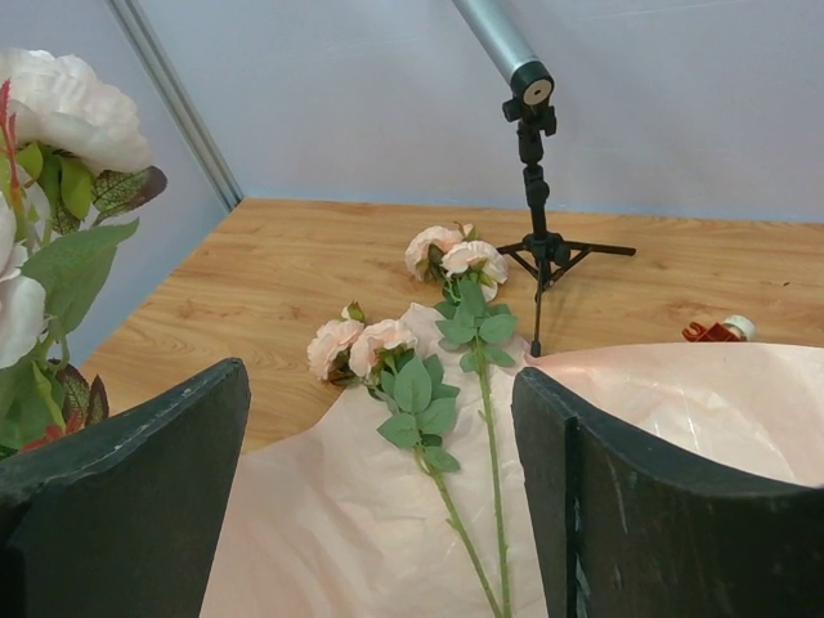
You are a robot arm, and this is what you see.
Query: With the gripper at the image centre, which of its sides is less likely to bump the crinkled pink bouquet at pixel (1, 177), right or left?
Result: right
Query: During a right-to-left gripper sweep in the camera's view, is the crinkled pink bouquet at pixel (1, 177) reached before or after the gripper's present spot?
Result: after
